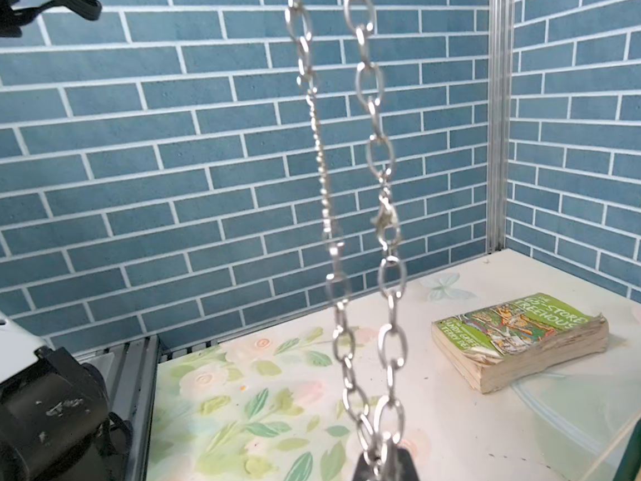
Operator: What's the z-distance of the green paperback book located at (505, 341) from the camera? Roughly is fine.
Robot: Estimated at 49 centimeters.
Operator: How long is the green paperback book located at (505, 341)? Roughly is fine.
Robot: Somewhere around 22 centimeters.
